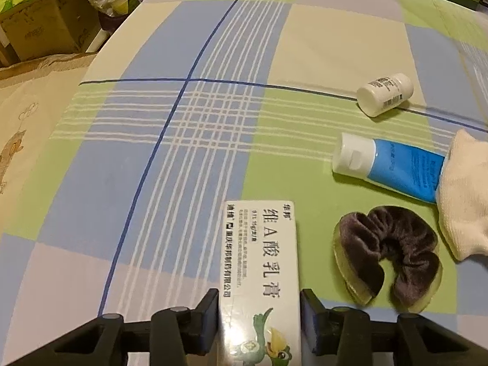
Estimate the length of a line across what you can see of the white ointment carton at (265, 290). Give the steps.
Physical size ≈ 3.7 cm
Opposite edges: (219, 290), (299, 290)
Size in the image = 299 - 219 = 80 px
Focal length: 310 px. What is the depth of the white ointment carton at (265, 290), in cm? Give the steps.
Depth = focal length · physical size / size in the image = 310 · 3.7 / 80 = 14.3 cm
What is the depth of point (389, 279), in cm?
17.5
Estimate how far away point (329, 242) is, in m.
0.188
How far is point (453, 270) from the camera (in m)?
0.177
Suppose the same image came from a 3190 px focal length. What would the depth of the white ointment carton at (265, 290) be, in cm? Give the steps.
Depth = focal length · physical size / size in the image = 3190 · 3.7 / 80 = 147.5 cm
